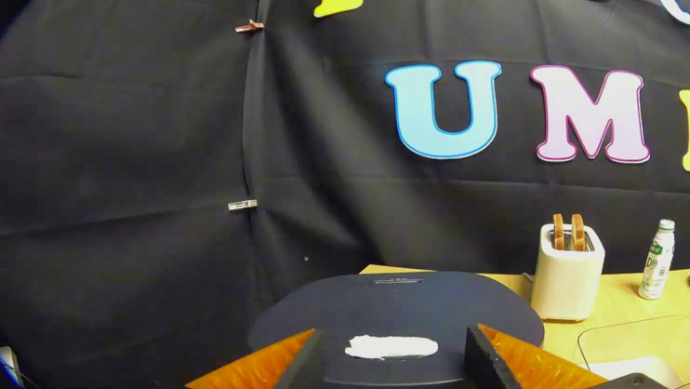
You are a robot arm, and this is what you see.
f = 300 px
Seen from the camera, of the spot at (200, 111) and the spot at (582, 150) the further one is the spot at (200, 111).
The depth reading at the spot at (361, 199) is 0.859 metres.
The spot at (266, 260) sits 1.017 metres from the camera.
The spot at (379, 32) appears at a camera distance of 0.791 metres.
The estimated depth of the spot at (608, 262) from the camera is 0.567 metres.
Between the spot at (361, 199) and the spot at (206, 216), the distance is 0.483 metres.
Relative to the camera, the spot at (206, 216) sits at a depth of 0.853 metres.
